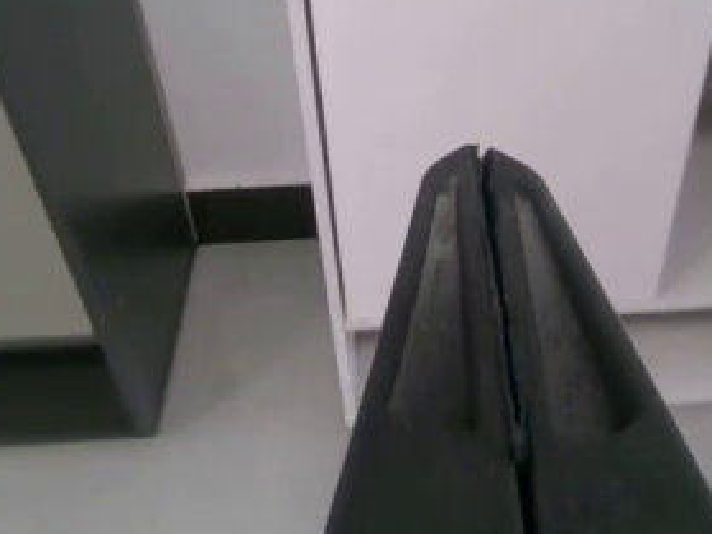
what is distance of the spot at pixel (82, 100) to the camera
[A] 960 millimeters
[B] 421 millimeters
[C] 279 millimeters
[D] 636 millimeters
[D] 636 millimeters

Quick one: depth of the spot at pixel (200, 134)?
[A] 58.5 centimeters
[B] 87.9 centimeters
[B] 87.9 centimeters

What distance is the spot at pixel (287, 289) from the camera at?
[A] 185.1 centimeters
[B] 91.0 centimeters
[B] 91.0 centimeters

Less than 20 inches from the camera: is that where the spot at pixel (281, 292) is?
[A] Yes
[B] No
[B] No

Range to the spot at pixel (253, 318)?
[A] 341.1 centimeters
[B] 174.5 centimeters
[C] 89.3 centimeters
[C] 89.3 centimeters

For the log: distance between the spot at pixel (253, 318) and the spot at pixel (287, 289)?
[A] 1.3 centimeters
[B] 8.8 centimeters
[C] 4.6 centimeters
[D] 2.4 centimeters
[C] 4.6 centimeters

